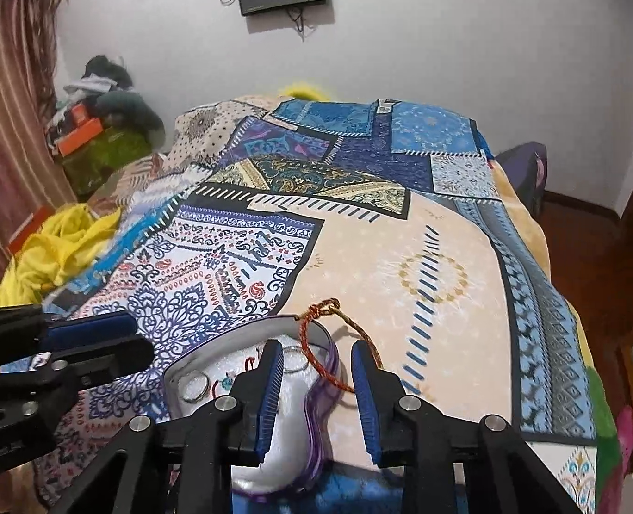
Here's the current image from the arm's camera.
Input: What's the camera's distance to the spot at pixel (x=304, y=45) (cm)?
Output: 107.1 centimetres
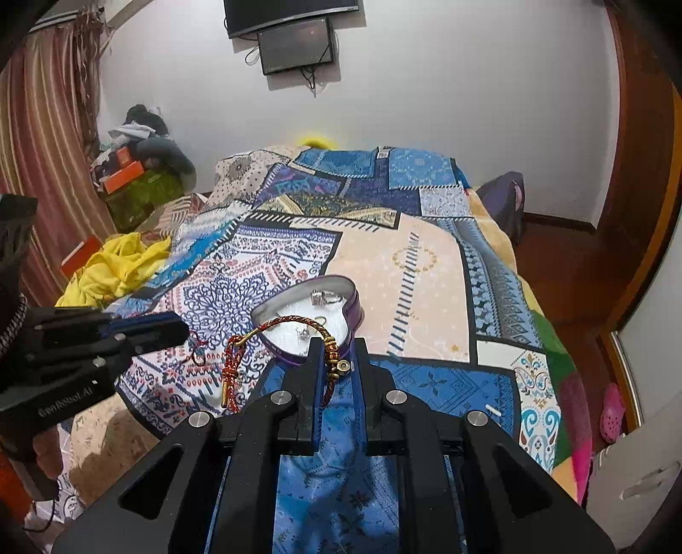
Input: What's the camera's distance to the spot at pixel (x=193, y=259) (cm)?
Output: 36.4 centimetres
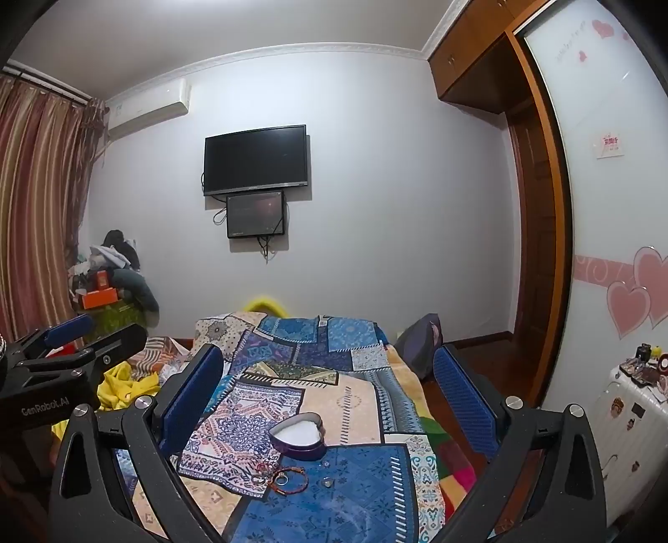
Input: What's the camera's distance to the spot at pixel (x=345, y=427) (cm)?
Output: 42.1 centimetres
